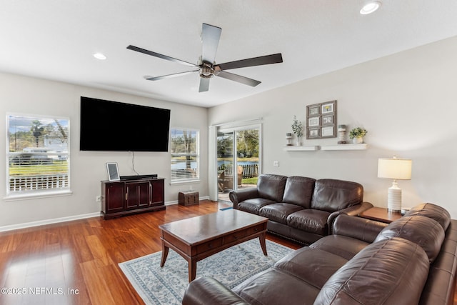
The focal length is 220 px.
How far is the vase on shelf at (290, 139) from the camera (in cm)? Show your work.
Endpoints: (289, 132), (289, 146)
Real size ≈ 27.5 cm
Apparent size = 146 − 132 = 14 px
Depth = focal length × real size ÷ apparent size = 220 × 27.5 ÷ 14 = 432.1 cm
